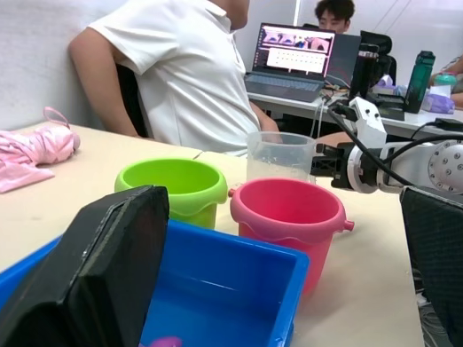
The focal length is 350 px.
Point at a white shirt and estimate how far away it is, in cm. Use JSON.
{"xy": [177, 46], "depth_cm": 91.0}
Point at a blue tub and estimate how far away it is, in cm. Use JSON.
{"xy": [227, 295], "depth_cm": 31.8}
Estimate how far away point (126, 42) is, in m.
0.863
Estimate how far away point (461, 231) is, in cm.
7.2
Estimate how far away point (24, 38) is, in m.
0.749
